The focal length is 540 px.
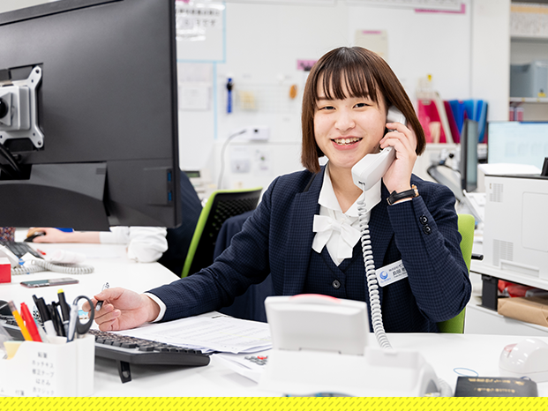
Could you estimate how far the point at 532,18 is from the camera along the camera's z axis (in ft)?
14.7

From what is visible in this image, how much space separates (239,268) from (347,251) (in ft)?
0.85

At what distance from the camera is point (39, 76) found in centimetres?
91

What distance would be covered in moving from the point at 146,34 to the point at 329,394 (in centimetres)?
56

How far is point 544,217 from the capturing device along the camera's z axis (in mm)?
1722

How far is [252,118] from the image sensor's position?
440 centimetres

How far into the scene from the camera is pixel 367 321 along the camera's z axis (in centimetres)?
59

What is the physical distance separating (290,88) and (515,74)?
1954 mm

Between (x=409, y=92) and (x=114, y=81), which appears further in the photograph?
(x=409, y=92)

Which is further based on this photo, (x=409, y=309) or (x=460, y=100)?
(x=460, y=100)

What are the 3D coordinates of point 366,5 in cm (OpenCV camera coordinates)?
(78, -167, 456)

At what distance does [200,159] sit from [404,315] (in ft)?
10.9

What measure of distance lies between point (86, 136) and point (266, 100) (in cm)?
363

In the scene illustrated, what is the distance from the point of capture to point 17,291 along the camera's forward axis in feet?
4.59

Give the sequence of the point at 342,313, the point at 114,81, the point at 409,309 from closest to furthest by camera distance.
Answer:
1. the point at 342,313
2. the point at 114,81
3. the point at 409,309

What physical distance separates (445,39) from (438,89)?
1.45ft

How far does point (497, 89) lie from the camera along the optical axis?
453cm

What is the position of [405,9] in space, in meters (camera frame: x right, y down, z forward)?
(1.12, -1.67, 4.64)

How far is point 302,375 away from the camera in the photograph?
598mm

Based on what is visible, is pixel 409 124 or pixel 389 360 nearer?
pixel 389 360

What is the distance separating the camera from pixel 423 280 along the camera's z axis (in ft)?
3.41

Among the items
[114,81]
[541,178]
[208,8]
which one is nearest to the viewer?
[114,81]

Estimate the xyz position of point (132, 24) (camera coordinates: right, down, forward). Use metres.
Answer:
(-0.21, -0.27, 0.82)
